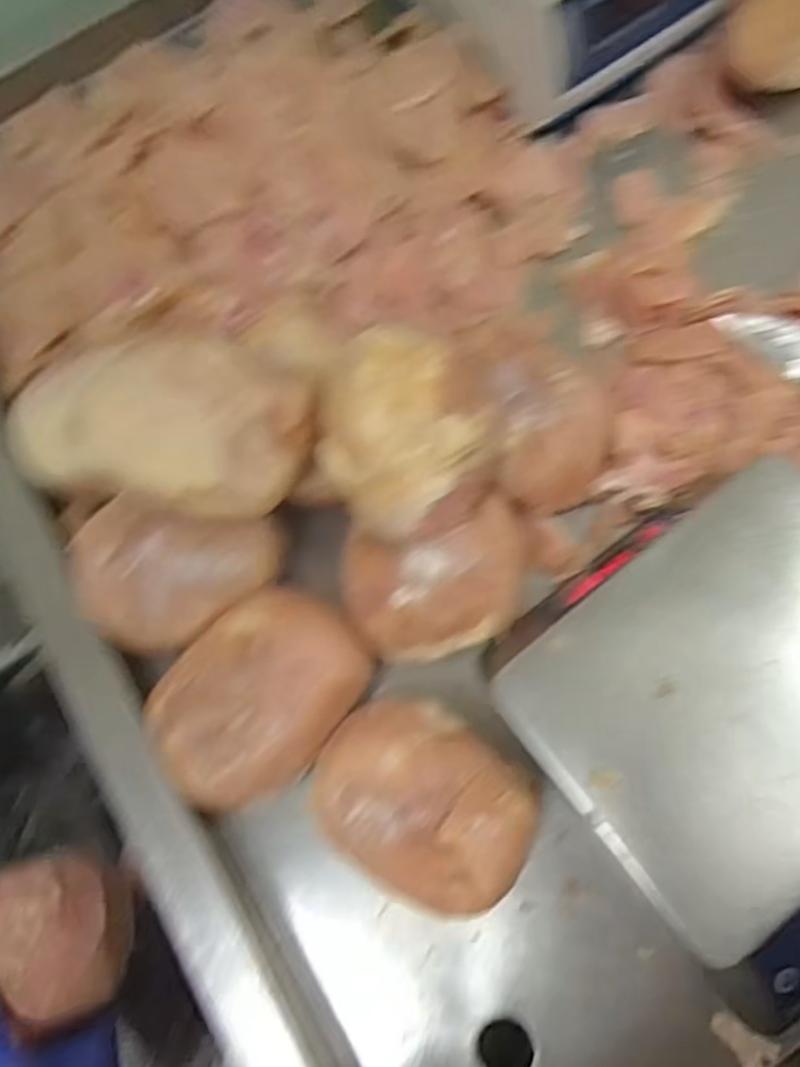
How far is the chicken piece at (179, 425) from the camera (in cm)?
45.7
